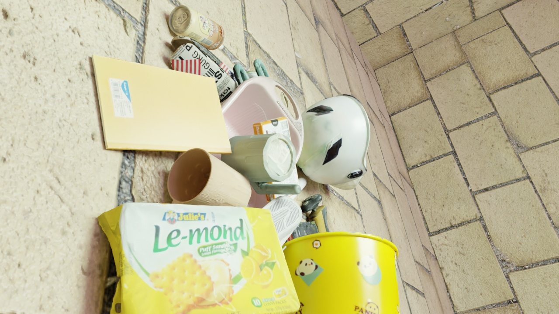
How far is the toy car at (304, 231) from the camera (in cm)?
88.5
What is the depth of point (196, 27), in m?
0.782
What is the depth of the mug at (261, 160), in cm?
68.6
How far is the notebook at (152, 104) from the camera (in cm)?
61.0
